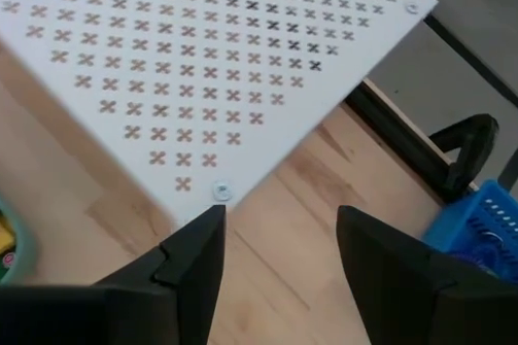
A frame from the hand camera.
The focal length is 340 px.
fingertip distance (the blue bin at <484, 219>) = 0.299 metres
